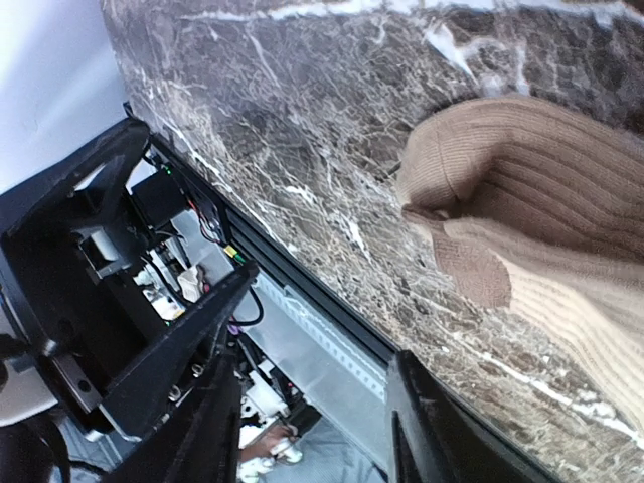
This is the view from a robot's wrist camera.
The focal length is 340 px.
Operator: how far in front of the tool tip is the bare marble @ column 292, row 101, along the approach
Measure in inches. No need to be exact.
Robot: 5in
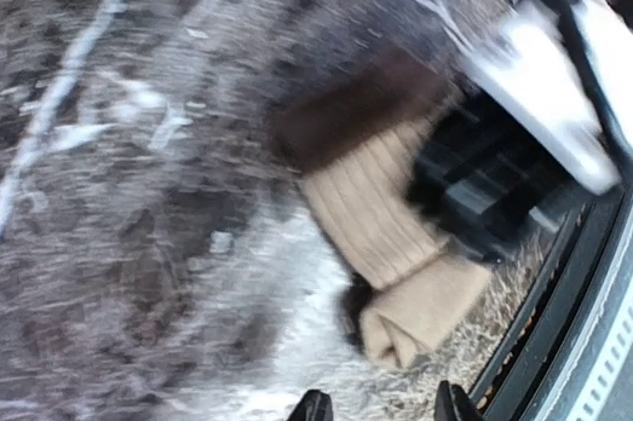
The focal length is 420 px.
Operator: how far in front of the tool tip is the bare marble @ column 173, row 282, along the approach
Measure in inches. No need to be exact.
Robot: 2in
